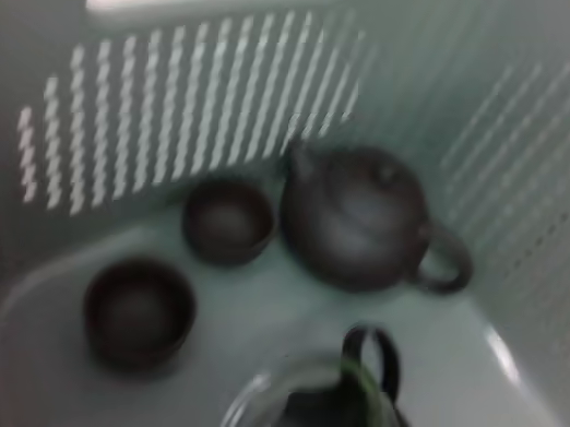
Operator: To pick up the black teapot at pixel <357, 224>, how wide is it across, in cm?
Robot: roughly 8 cm
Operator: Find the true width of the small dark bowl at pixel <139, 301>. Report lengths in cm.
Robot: roughly 5 cm
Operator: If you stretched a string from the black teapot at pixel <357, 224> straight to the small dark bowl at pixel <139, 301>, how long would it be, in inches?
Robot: roughly 4 in
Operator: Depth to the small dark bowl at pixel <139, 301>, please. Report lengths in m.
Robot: roughly 0.31 m
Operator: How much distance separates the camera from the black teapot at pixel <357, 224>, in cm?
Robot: roughly 32 cm
